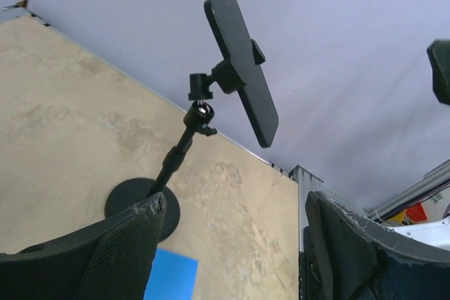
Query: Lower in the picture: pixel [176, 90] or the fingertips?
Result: The fingertips
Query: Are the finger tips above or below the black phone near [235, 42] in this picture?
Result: Below
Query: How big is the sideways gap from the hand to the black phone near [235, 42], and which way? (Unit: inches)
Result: Left 0.4 in
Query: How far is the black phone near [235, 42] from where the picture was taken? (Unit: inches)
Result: 9.3 in
